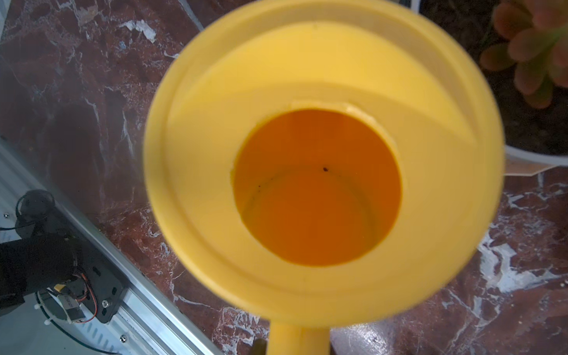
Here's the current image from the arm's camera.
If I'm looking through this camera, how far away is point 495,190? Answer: 6.0 centimeters
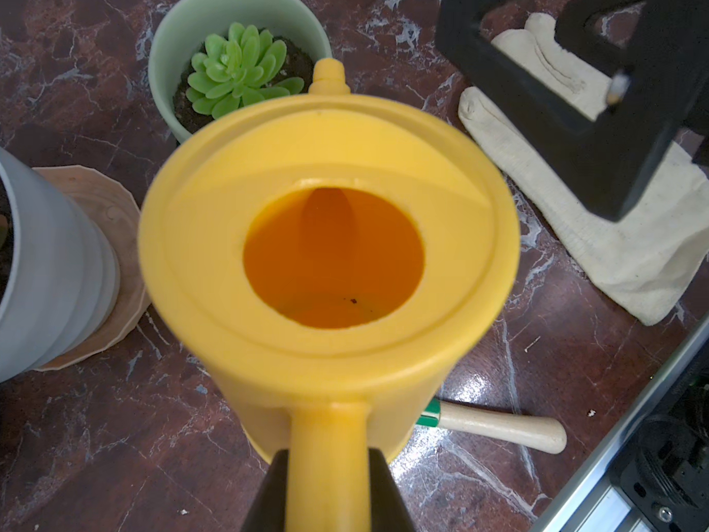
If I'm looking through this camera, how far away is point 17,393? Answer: 22.7 centimeters
